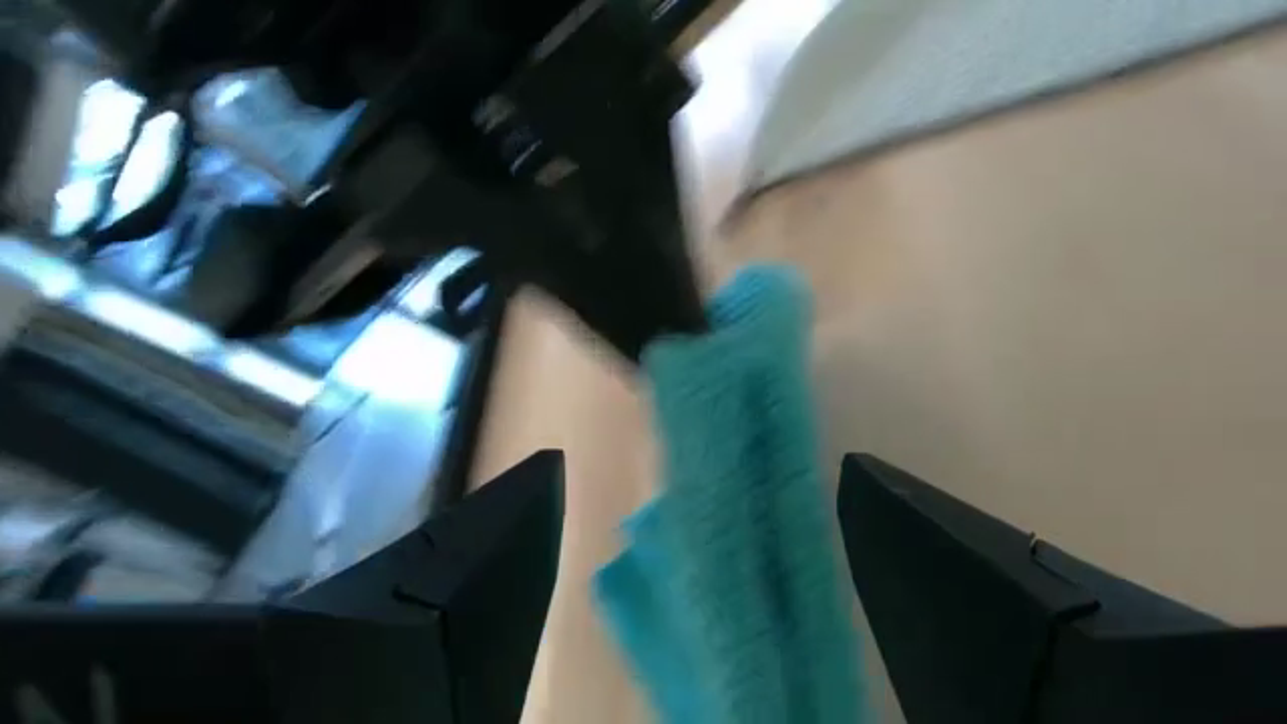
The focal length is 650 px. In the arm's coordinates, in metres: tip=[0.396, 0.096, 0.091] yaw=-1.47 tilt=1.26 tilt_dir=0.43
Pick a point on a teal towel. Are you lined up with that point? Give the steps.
Teal towel: at (720, 592)
Spot straight below the gripper: (980, 646)
Gap right in the picture ~ -0.027 m
Gap up in the picture ~ 0.002 m
Picture right, in the arm's axes = (cos(yaw), sin(yaw)) = (cos(-1.47), sin(-1.47)) = (0.101, -0.995)
Picture up, in the arm's axes = (-sin(yaw), cos(yaw)) = (0.995, 0.101)
Move = gap right * picture right + gap up * picture up = -0.027 * (0.101, -0.995) + 0.002 * (0.995, 0.101) = (-0.001, 0.027) m
Goal = tip + move = (0.396, 0.096) + (-0.001, 0.027) = (0.395, 0.123) m
Length of the move = sqrt((-0.001)**2 + 0.027**2) = 0.027 m
Lined up (within 0.02 m)? 0.027 >= 0.02, so no
